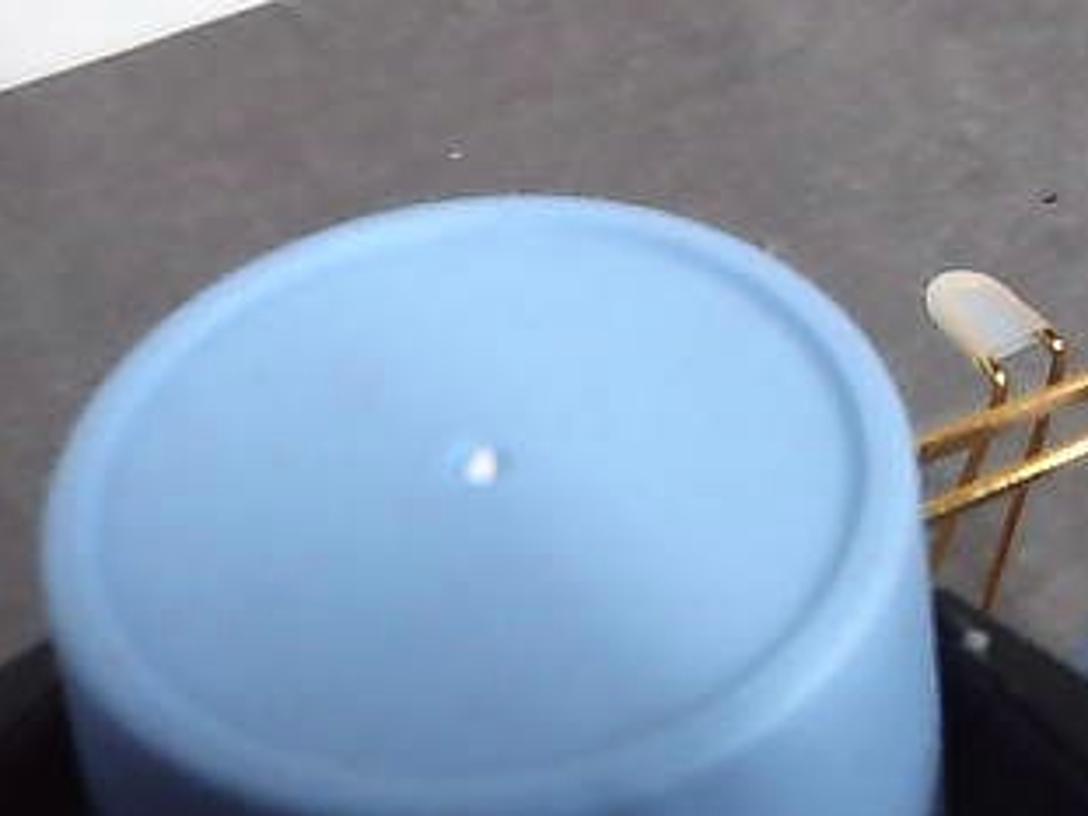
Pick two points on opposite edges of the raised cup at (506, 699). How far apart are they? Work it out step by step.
Physical size ~ 5.3 cm
Edge pixels: (76, 732), (934, 667)
Apparent size = sqrt((934 - 76)**2 + (732 - 667)**2) = 860 px
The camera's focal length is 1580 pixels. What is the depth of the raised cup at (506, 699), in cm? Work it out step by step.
Distance = focal length * physical size / apparent size = 1580 * 5.3 / 860 = 9.7 cm
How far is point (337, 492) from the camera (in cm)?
9.9
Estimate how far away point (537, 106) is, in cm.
65.4
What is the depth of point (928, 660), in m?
0.105
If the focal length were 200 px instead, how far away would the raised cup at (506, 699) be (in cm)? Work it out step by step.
Distance = focal length * physical size / apparent size = 200 * 5.3 / 860 = 1.2 cm
